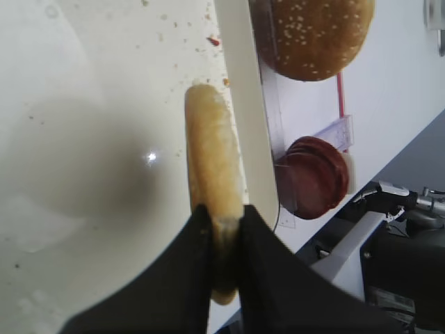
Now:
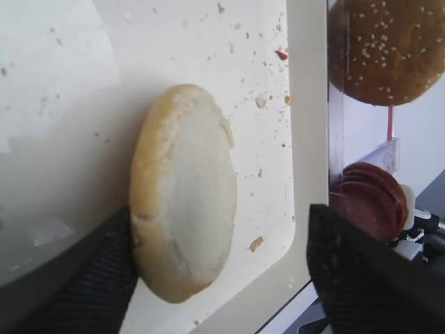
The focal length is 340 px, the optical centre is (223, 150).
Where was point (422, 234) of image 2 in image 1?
[402, 210]
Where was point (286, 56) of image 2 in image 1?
[218, 42]
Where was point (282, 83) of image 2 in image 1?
[218, 67]
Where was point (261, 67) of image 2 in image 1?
[193, 53]
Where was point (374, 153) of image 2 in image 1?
[325, 130]
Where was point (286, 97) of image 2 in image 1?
[224, 80]
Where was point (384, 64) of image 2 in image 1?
[304, 42]
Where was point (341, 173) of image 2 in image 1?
[285, 147]
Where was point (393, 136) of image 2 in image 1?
[346, 113]
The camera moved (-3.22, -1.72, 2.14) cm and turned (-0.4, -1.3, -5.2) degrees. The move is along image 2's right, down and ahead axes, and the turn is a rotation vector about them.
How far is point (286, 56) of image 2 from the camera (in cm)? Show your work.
In image 1: (218, 42)
Lens distortion: small
Without the rotation = (218, 42) rotated by (0.4, 1.3, 5.2) degrees = (236, 40)
Disparity in x = 236 - 286 = -50 px
Pixels from centre = 236 - 223 = 13 px
Depth = (focal length * move right - pixels from centre * move ahead) / disparity = (340 * (-3.22) - 13 * 2.14) / (-50) = (-1094.8 - 27.82) / (-50) = -1122.62 / (-50) = 22.5 cm
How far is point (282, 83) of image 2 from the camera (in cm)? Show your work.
In image 1: (218, 67)
Lens distortion: small
Without the rotation = (218, 67) rotated by (0.4, 1.3, 5.2) degrees = (233, 65)
Disparity in x = 233 - 282 = -49 px
Pixels from centre = 233 - 223 = 10 px
Depth = (focal length * move right - pixels from centre * move ahead) / disparity = (340 * (-3.22) - 10 * 2.14) / (-49) = (-1094.8 - 21.4) / (-49) = -1116.2 / (-49) = 22.8 cm
